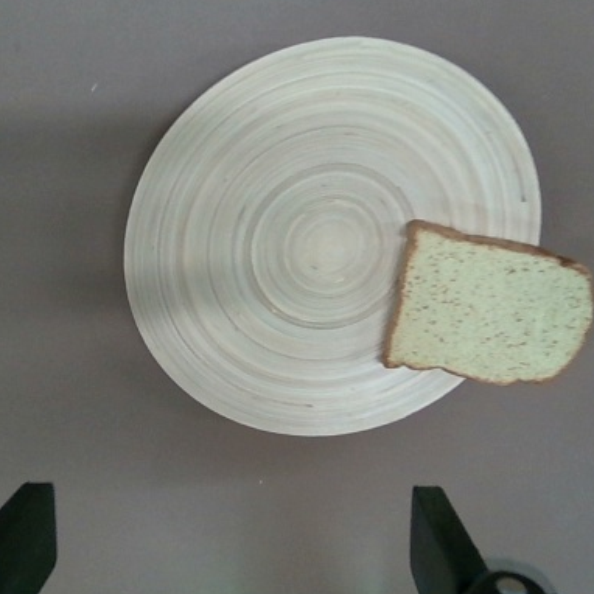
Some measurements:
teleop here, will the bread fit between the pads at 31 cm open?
yes
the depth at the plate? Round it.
43 cm
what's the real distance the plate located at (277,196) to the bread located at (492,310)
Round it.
18 cm
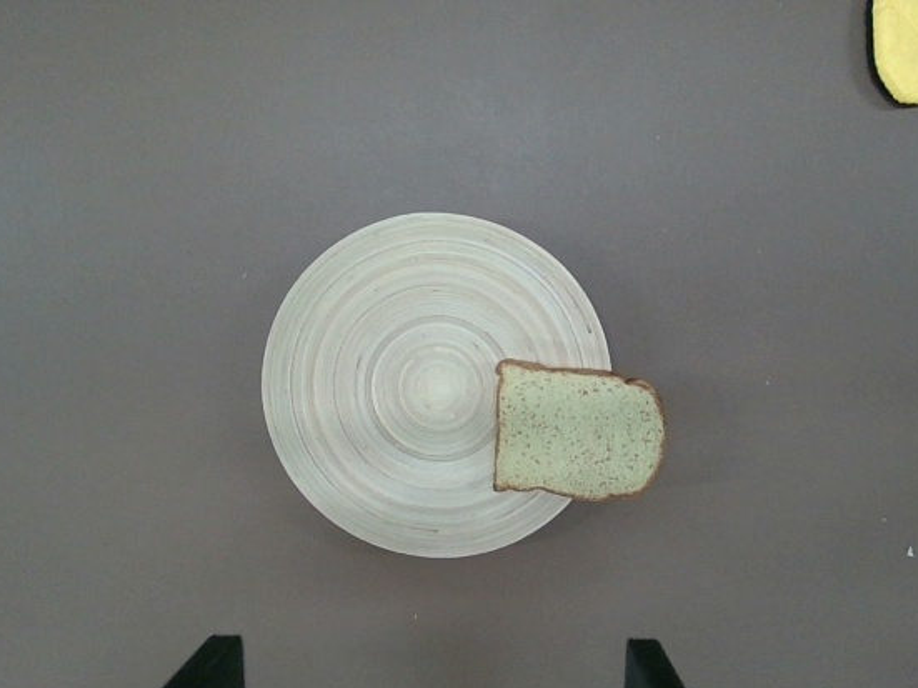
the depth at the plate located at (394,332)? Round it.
56 cm
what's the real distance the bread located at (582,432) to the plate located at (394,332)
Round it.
18 cm
